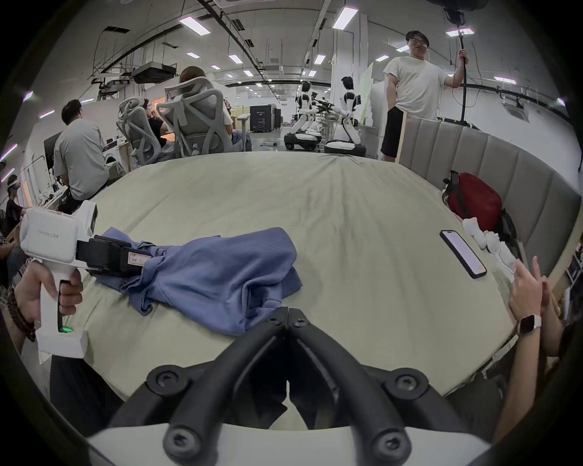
The spot at pixel <207, 351> and the spot at pixel <361, 290> differ in depth, and the closer of them is the spot at pixel <207, 351>.
In the depth comparison of the spot at pixel <193, 271> and the spot at pixel <250, 149>, the closer one is the spot at pixel <193, 271>.
The camera sees the spot at pixel <305, 86> at a depth of 269.6 centimetres.
Of the spot at pixel <275, 161> and the spot at pixel <166, 360>, the more remote from the camera is the spot at pixel <275, 161>.
The direct distance between the spot at pixel <207, 351> and the spot at pixel <193, 271> works out to 9.6 centimetres.
